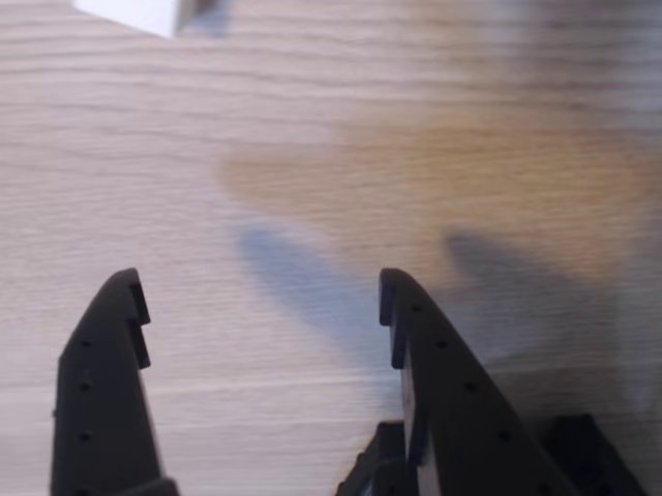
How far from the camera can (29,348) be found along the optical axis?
0.18m

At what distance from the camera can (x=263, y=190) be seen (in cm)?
15.5

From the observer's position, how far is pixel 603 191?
0.470 feet

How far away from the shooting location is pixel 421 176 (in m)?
0.15

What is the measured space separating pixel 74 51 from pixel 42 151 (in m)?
0.05

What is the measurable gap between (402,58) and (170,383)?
183mm

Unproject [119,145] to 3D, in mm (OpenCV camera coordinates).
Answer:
(-91, -47, 156)

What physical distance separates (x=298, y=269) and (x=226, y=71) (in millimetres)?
86

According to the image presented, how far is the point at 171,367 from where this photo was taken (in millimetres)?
179

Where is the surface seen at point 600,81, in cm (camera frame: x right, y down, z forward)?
(10.2, -6.5, 13.4)

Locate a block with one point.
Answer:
(133, 13)

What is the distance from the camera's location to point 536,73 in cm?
13.6

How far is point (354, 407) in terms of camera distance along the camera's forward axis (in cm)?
17.5

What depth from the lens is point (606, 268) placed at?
15.0cm

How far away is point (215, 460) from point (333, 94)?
187 millimetres
